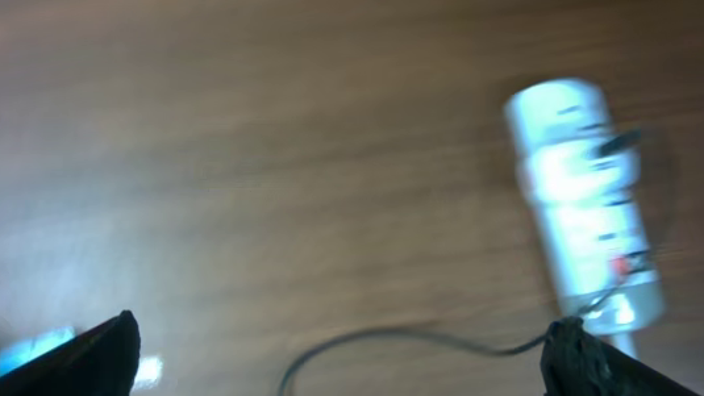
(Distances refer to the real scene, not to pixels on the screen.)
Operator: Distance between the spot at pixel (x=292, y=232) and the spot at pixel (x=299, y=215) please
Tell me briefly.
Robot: Around 1.6 cm, point to point.
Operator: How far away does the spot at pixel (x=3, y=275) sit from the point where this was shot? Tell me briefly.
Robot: About 37.4 cm from the camera.
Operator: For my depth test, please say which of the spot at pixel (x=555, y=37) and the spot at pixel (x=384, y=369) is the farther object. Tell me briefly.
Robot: Looks like the spot at pixel (x=555, y=37).
